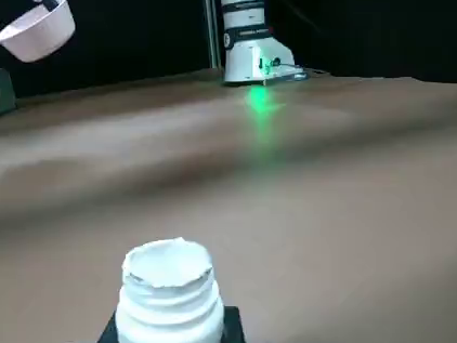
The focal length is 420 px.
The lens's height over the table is 142mm.
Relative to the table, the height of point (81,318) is 0mm.
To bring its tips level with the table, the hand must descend 41mm.
